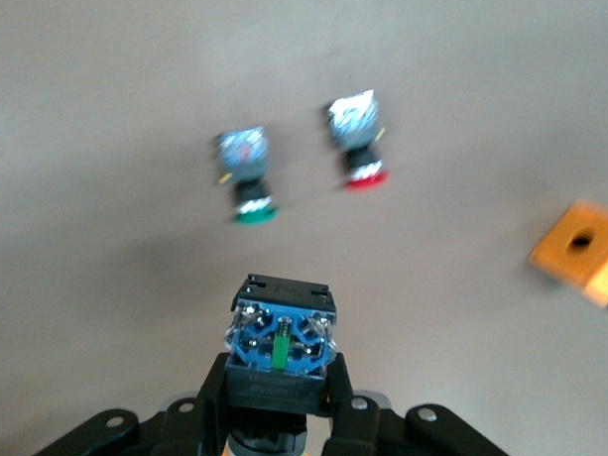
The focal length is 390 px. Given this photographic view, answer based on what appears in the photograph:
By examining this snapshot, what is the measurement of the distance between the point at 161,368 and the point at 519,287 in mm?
400

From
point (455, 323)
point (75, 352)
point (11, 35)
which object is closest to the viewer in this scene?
point (11, 35)

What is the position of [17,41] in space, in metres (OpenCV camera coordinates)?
(-0.215, -0.140, 0.288)

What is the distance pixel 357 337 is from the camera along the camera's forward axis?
1.373ft

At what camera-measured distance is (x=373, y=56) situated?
32.7 cm

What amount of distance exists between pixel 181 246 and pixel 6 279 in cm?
15.8

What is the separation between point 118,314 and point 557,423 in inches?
22.53

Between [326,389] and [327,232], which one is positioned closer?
[326,389]

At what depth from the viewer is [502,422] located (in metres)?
0.495

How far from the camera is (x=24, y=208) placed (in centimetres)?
32.8

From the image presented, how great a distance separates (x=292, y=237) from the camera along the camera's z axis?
37.0 centimetres

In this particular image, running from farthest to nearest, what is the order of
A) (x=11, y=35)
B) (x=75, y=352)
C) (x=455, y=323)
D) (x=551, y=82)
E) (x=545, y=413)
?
(x=545, y=413) → (x=455, y=323) → (x=75, y=352) → (x=551, y=82) → (x=11, y=35)

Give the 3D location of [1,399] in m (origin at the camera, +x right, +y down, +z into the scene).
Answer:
(-0.305, 0.172, 0.383)

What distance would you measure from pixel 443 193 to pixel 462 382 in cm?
24.4

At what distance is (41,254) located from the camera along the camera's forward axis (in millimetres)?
343

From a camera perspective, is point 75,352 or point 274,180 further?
point 75,352

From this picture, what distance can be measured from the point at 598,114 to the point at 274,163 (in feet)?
1.049

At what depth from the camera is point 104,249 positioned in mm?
349

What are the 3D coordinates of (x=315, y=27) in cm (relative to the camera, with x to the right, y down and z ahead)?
(1.0, -16.4, 31.3)

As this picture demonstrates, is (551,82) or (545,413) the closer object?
(551,82)

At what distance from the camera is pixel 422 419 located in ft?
0.344

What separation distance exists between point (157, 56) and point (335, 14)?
5.80 inches

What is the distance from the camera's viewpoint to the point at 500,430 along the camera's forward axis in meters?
0.499
